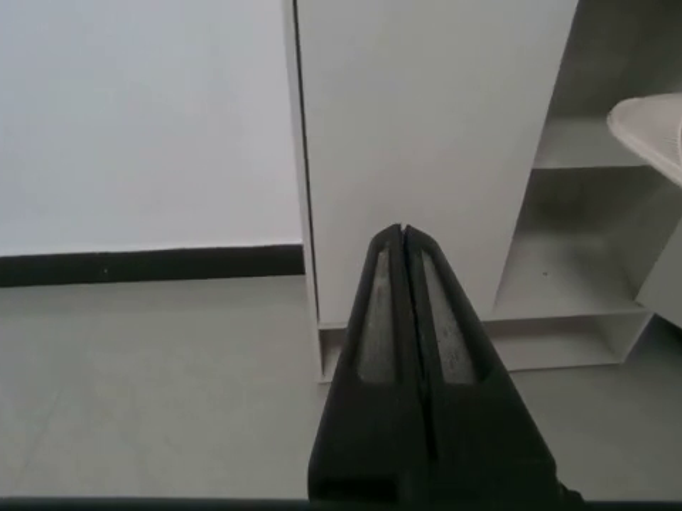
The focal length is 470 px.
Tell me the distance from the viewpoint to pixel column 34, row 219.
71.3 centimetres

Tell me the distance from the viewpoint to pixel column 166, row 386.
65.3 centimetres

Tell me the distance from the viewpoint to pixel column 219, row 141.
65.2 centimetres

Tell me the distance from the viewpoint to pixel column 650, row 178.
54.5 centimetres

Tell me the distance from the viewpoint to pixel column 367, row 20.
34.6 centimetres

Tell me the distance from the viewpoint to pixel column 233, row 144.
65.5 centimetres

